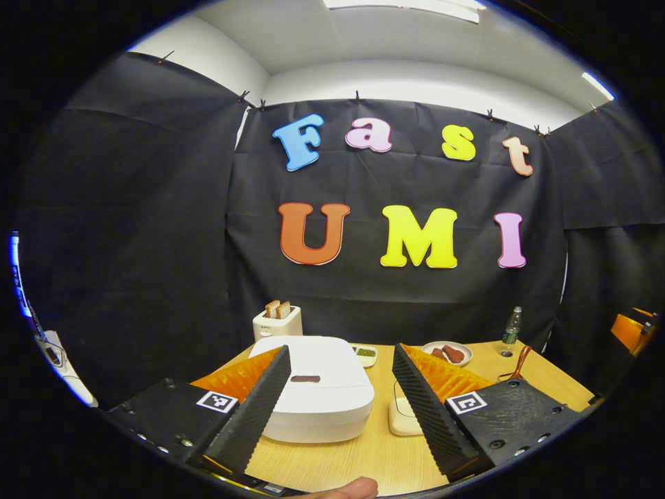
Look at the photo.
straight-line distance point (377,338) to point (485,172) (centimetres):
107
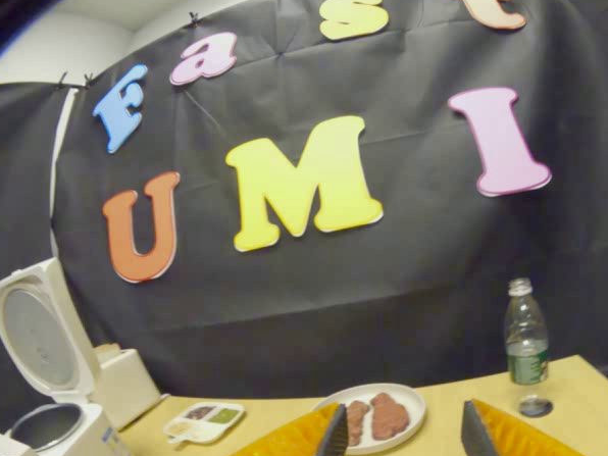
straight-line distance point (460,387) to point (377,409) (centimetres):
17
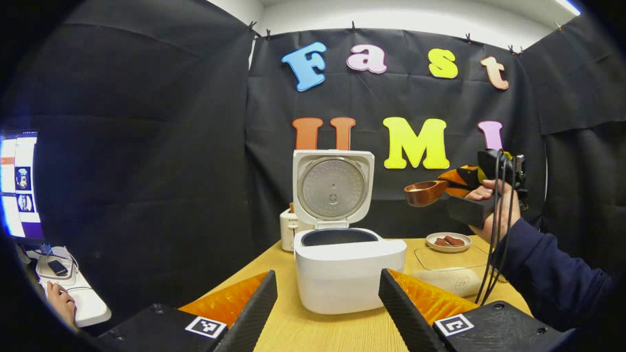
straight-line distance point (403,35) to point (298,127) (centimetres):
96
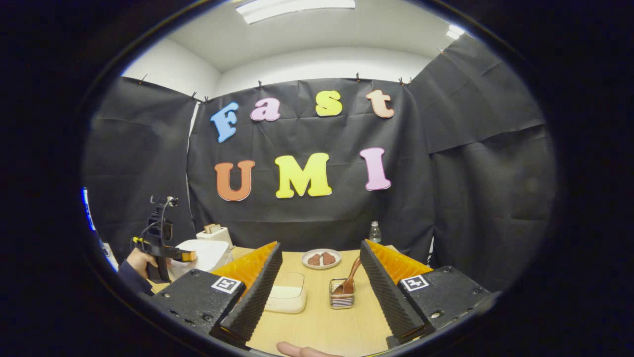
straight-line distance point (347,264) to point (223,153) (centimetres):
116
